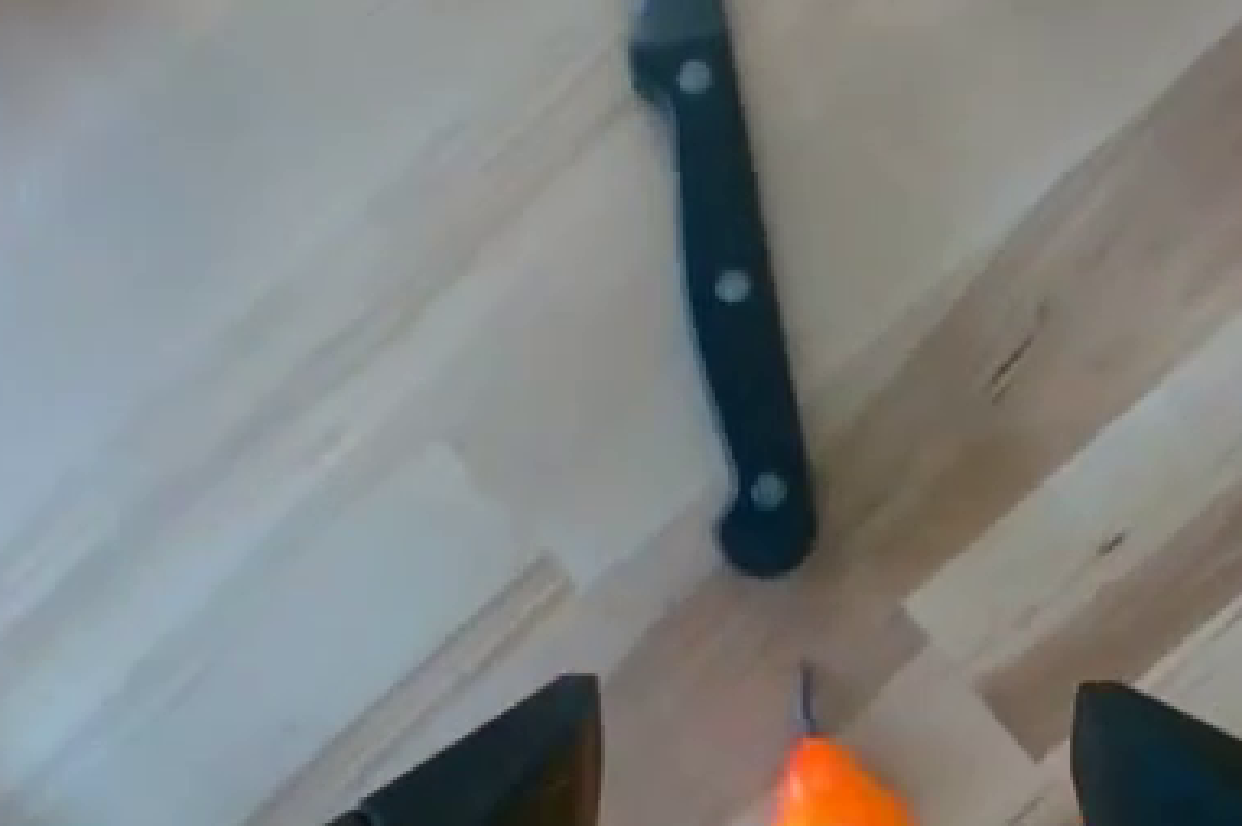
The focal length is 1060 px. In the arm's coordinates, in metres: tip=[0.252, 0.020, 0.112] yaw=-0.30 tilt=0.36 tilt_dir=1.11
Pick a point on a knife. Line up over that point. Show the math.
Knife: at (684, 76)
Where the gripper would land: (757, 654)
Gap right in the picture ≈ -0.015 m
Gap up in the picture ≈ 0.114 m
Picture right, in the arm's axes = (cos(yaw), sin(yaw)) = (cos(-0.30), sin(-0.30)) = (0.955, -0.296)
Picture up, in the arm's axes = (-sin(yaw), cos(yaw)) = (0.296, 0.955)
Move = gap right * picture right + gap up * picture up = -0.015 * (0.955, -0.296) + 0.114 * (0.296, 0.955) = (0.019, 0.113) m
New position = tip + move = (0.252, 0.020) + (0.019, 0.113) = (0.271, 0.133) m
Length of the move = sqrt(0.019^2 + 0.113^2) = 0.115 m
Lined up before moving (within 0.02 m)? 0.115 >= 0.02, so no
